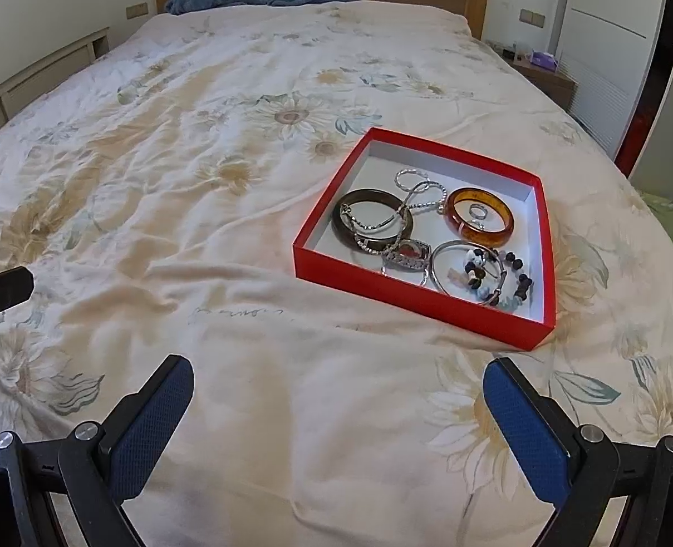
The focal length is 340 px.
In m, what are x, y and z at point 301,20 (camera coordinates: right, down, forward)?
(-0.132, -0.932, 1.013)

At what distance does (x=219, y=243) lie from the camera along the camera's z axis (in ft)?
0.988

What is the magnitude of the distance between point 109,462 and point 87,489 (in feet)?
0.039

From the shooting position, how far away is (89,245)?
0.295m

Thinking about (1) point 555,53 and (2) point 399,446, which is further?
(1) point 555,53

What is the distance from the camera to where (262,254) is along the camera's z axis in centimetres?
29.4

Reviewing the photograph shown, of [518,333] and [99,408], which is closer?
[99,408]

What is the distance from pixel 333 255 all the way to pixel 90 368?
0.716 feet

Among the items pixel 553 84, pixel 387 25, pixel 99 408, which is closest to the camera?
pixel 99 408

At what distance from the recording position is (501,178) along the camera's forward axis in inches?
13.77

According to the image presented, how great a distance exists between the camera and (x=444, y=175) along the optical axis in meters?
0.374

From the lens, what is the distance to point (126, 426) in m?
0.067

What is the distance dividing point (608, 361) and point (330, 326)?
0.235m

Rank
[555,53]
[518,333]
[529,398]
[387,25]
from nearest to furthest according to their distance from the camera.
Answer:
[529,398], [518,333], [387,25], [555,53]

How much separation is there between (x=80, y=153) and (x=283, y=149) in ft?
1.055

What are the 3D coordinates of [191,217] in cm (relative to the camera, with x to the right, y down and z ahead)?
(-14.8, -5.5, 32.4)

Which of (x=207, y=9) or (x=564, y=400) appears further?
(x=207, y=9)

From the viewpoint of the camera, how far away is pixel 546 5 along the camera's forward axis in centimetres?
124.7

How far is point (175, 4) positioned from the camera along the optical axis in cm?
108.6

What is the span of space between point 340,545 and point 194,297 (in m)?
0.207

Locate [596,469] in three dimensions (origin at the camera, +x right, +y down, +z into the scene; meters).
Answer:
(0.056, 0.044, 0.049)

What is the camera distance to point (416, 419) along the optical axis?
7.18 inches

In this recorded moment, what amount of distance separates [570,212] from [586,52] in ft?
5.478
